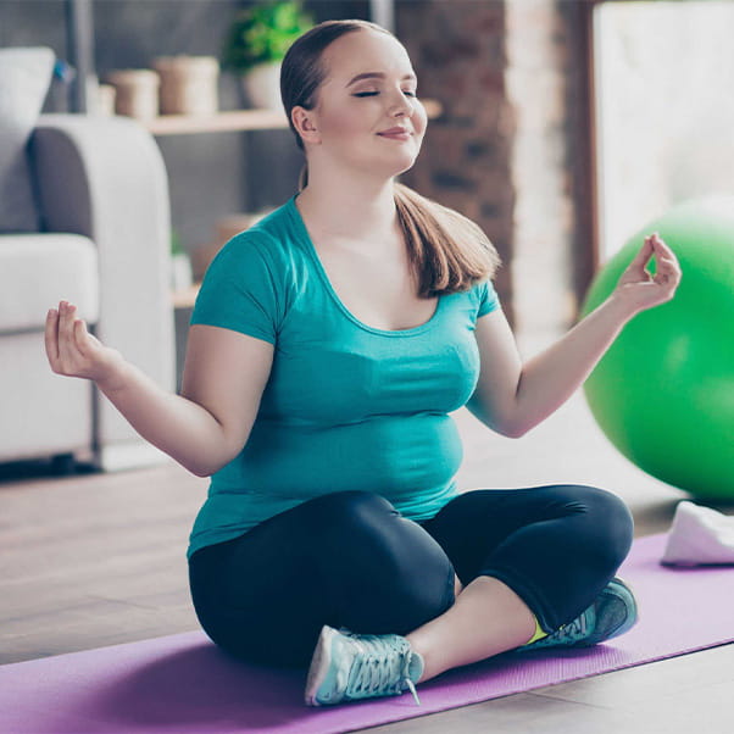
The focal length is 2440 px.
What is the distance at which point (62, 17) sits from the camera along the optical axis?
23.0 ft

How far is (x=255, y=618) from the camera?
8.85 ft

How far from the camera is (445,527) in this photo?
2.90 meters

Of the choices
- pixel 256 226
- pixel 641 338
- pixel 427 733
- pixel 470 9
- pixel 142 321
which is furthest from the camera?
pixel 470 9

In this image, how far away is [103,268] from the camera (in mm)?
5046

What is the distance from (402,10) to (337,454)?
5.38 meters

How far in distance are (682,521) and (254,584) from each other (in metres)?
1.06

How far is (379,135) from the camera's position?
9.08 ft

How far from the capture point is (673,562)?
3.51 meters

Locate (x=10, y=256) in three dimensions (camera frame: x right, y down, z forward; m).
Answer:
(-0.69, -0.22, 4.76)

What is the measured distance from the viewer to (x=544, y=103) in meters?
7.76

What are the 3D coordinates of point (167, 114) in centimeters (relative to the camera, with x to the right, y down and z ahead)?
(-56, -71, 685)

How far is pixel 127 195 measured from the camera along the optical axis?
511 centimetres

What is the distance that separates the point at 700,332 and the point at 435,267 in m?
1.07

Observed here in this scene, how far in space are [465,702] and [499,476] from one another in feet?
7.57

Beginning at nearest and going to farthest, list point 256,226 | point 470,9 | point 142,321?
point 256,226, point 142,321, point 470,9

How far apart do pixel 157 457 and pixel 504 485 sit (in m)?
0.92

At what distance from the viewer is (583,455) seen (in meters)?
5.13

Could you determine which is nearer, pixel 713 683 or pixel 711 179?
pixel 713 683

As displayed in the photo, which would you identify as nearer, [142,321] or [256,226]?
[256,226]

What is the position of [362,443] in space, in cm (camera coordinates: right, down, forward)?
(0, 9, 275)

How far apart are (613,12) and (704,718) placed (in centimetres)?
564

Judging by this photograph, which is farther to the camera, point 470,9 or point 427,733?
point 470,9
